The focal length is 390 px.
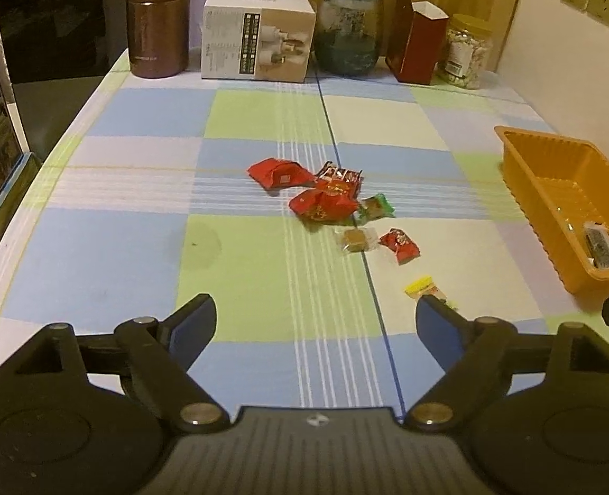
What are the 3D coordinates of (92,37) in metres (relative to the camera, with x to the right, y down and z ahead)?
(-0.496, -0.467, 0.723)

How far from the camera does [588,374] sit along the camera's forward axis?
0.207ft

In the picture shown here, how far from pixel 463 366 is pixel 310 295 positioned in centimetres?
28.2

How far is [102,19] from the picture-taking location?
697 mm

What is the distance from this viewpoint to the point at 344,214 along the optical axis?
41.4 centimetres

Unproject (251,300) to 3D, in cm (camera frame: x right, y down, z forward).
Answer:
(-4.7, 4.7, 34.5)

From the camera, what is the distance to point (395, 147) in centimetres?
53.8

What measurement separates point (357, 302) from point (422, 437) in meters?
0.30

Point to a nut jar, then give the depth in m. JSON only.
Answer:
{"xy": [468, 53], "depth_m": 0.666}

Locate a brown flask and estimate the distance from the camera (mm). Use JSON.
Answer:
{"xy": [158, 21], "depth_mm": 543}

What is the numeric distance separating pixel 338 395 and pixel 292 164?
0.865ft

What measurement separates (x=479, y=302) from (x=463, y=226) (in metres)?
0.11

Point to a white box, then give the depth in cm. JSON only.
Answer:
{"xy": [256, 34], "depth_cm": 57.4}

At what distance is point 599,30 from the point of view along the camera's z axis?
18.90 inches

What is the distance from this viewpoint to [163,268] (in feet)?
1.17

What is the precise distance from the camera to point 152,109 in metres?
0.54

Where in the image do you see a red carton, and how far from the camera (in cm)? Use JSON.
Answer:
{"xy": [417, 37], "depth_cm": 62.2}

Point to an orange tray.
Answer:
[528, 166]

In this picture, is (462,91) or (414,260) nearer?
(414,260)

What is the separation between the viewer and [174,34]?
22.68 inches

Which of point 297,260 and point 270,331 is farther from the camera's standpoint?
point 297,260

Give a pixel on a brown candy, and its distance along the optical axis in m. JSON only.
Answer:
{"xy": [355, 238], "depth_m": 0.399}
